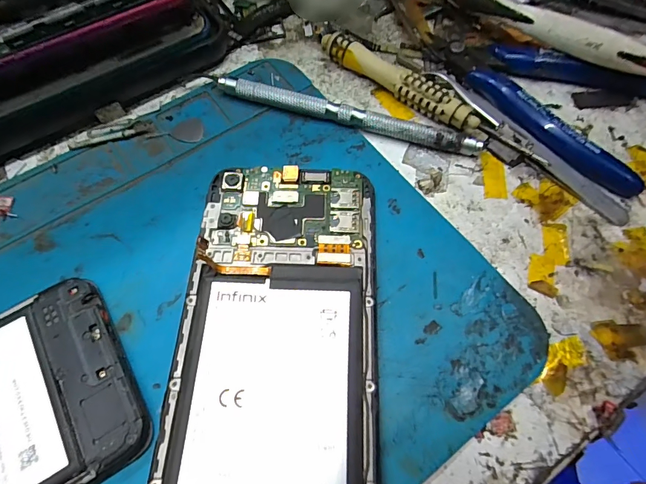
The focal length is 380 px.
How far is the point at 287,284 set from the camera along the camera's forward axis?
0.146 metres

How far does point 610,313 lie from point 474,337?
0.180 ft

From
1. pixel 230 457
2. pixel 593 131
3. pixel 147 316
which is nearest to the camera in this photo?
pixel 230 457

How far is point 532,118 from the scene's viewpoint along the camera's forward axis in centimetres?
17.7

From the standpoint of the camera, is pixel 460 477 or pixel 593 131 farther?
pixel 593 131

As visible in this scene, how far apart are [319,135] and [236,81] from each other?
49mm

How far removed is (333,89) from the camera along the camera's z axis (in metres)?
0.202

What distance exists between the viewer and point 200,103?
195 millimetres

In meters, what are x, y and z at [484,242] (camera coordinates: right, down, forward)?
(0.069, 0.000, 0.162)

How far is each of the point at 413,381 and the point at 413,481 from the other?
31mm

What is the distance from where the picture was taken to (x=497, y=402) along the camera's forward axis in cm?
13.4

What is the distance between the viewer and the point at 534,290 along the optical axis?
0.500ft

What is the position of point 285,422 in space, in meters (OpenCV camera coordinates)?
(-0.012, 0.059, 0.125)

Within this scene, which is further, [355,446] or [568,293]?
[568,293]

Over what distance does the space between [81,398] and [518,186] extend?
19.3 centimetres

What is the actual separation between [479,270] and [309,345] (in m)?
0.076

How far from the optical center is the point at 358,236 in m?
0.156

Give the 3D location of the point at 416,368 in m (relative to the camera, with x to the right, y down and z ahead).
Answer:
(0.034, 0.046, 0.139)

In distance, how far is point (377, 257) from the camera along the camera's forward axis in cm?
15.8

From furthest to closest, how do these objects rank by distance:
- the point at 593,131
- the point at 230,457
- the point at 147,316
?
the point at 593,131, the point at 147,316, the point at 230,457

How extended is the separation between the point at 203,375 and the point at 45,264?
0.086m

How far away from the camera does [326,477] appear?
0.118 metres

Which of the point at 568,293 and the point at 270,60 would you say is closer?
the point at 568,293
